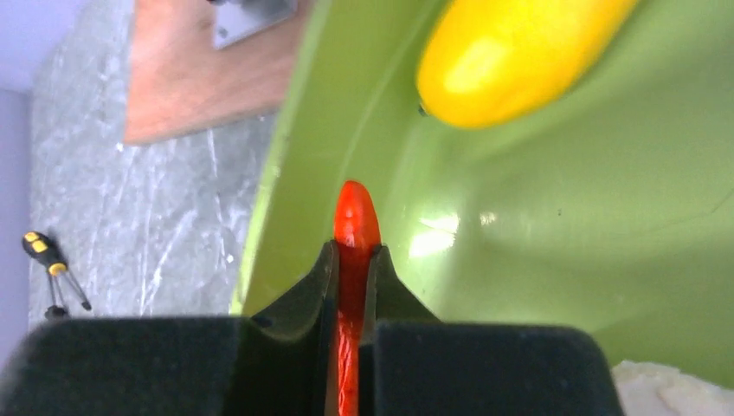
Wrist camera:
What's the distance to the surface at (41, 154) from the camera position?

The camera is 24.3 inches from the surface at (41, 154).

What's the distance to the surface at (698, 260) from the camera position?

The camera is 5.7 inches from the surface at (698, 260).

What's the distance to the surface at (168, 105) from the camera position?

The camera is 14.8 inches from the surface at (168, 105).

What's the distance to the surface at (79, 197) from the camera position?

The camera is 20.3 inches from the surface at (79, 197).

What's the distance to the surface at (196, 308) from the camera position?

The camera is 13.4 inches from the surface at (196, 308).

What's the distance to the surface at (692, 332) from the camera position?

The camera is 5.7 inches from the surface at (692, 332).

